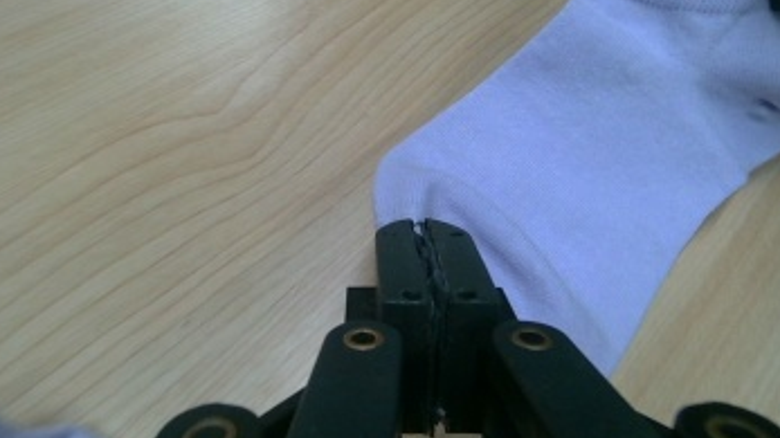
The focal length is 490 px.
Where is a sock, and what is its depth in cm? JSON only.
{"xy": [670, 81], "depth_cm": 17.6}
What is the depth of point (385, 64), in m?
0.198
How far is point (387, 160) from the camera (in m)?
0.174
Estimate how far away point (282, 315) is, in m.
0.146
